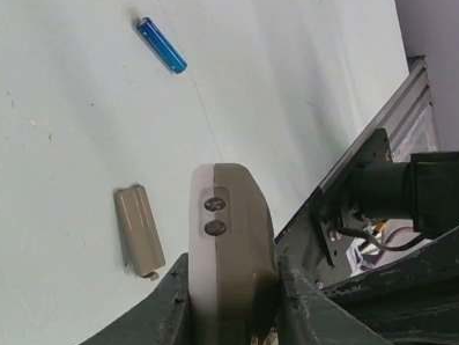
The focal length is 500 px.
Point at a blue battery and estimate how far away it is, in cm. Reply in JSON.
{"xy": [149, 30], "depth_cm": 32.5}
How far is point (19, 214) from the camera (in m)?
0.26
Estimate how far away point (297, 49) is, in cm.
48.1
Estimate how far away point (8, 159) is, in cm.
25.8
